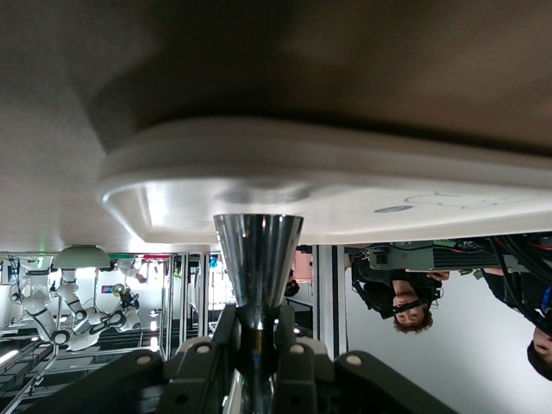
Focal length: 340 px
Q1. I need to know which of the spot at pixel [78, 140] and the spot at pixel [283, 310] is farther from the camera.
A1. the spot at pixel [283, 310]

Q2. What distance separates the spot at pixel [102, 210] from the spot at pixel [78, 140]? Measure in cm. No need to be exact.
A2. 13 centimetres

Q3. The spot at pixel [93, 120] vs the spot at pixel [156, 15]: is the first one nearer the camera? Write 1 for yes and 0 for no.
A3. 0

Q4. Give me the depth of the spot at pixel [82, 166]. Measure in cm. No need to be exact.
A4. 10 centimetres

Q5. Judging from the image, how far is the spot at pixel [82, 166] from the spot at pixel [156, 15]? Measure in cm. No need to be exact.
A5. 8 centimetres

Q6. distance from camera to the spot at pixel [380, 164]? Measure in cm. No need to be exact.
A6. 7 centimetres

